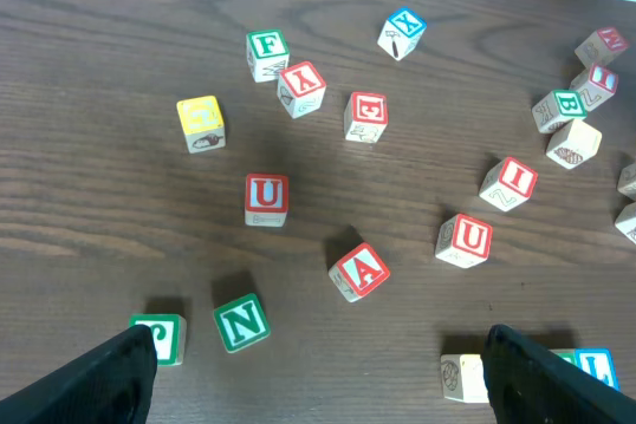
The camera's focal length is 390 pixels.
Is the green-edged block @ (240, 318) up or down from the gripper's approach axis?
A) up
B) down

B

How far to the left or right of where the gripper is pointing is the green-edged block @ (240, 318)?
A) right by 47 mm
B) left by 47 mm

B

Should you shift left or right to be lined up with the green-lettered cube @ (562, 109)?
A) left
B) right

B

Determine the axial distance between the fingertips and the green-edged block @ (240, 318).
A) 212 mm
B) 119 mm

B

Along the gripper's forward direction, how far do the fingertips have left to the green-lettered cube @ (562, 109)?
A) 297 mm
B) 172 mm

A

